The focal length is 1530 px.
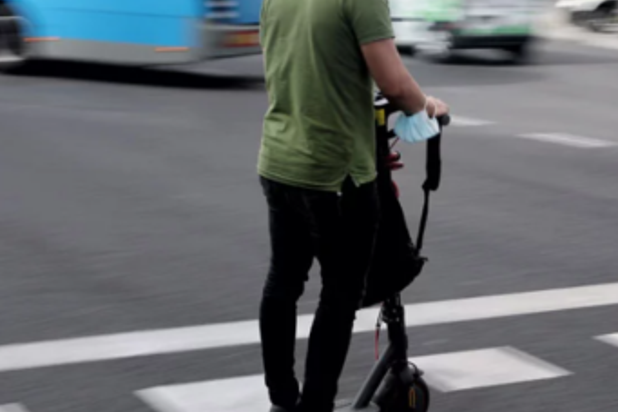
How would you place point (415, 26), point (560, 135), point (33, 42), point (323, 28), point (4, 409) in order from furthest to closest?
1. point (415, 26)
2. point (33, 42)
3. point (560, 135)
4. point (4, 409)
5. point (323, 28)

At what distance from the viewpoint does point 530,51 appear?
22983 mm

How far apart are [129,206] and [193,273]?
202 cm

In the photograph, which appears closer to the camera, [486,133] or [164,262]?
[164,262]

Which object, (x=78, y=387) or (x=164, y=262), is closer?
(x=78, y=387)

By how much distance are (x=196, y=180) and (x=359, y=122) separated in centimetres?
633

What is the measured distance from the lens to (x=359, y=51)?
434 centimetres

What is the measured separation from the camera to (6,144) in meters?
12.3

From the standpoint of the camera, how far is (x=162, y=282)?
24.8 feet

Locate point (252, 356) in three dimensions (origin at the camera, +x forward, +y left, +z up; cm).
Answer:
(613, 22, -60)

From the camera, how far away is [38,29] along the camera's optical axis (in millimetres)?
17997

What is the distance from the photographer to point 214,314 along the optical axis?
689cm

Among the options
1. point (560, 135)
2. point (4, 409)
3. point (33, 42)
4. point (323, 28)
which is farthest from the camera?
point (33, 42)

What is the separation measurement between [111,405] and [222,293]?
195 centimetres

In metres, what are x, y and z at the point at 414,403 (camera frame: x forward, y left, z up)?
(5.01, -0.34, -0.65)

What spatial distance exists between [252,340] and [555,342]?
1271 mm

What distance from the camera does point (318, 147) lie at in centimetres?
438

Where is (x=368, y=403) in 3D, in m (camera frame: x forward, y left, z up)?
(4.85, -0.19, -0.63)

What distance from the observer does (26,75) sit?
18406mm

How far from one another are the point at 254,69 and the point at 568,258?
12.3m

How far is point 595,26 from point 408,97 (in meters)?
24.6

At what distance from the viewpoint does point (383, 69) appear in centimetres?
427
